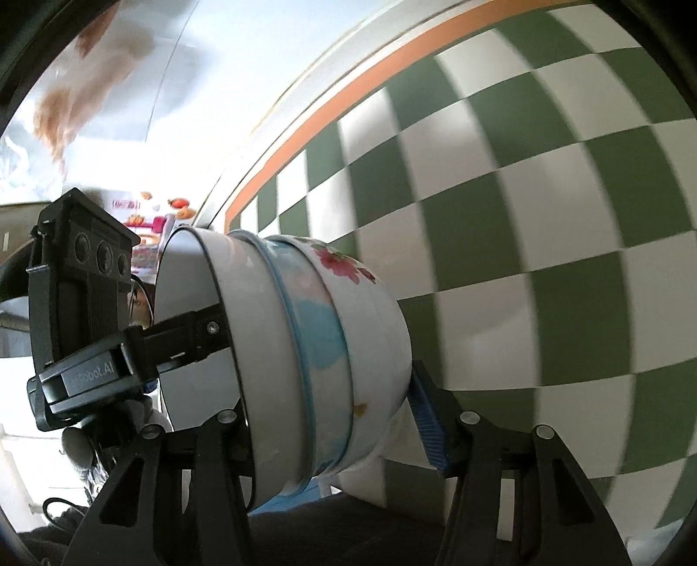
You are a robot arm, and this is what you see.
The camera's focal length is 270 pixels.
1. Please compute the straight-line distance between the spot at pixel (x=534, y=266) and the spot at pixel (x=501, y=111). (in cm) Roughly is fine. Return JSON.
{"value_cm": 12}
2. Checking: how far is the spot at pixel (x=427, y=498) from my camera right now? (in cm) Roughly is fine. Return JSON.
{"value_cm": 19}
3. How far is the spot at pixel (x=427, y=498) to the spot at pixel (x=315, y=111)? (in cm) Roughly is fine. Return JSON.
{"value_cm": 48}
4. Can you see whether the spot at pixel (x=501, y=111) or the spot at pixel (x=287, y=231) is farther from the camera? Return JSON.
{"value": "spot at pixel (x=287, y=231)"}
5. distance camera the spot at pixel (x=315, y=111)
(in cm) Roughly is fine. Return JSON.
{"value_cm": 32}
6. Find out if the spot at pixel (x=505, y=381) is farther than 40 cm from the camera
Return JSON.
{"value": false}
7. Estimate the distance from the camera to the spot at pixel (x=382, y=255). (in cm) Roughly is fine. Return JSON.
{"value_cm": 23}
